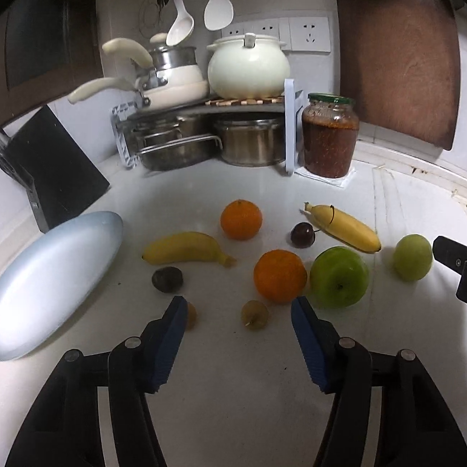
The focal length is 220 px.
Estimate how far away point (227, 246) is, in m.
0.249
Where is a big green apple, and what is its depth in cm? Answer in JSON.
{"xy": [340, 277], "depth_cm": 15.6}
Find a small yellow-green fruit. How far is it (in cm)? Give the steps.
Location: (255, 313)
Edge pixels: (246, 327), (263, 303)
Size in pixels = sqrt((263 - 246)**2 + (327 - 303)**2) = 29 px
Real size ~ 2.3 cm
Distance from the camera = focal length * real size / size in pixels = 220 * 2.3 / 29 = 17.4 cm
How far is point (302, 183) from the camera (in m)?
0.350
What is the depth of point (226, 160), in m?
0.430
